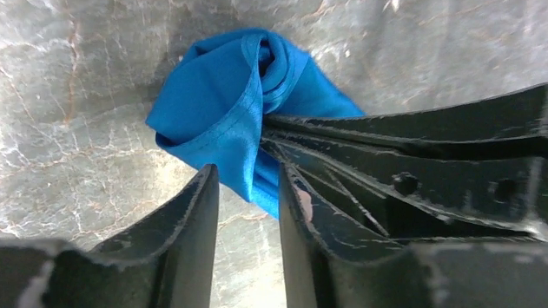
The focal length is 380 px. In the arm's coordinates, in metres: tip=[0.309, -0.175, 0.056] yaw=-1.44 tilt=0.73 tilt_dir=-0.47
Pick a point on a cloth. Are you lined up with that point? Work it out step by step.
Cloth: pixel (244, 76)
Going straight down, the gripper lands at: (205, 137)
Offset right in the image: about 0.005 m
Offset up in the image: about 0.036 m
Image right, in the arm's axes = (cos(yaw), sin(yaw)) = (cos(-1.44), sin(-1.44)) = (0.130, -0.991)
Image up, in the arm's axes = (-sin(yaw), cos(yaw)) = (0.991, 0.130)
Move = offset right * image right + offset up * image up = 0.005 * (0.130, -0.991) + 0.036 * (0.991, 0.130) = (0.036, 0.000) m
Target = tip + move = (0.309, -0.175) + (0.036, 0.000) = (0.345, -0.175) m
Distance to move = sqrt(0.036^2 + 0.000^2) = 0.036 m
Lined up (within 0.02 m)? 0.036 >= 0.02, so no
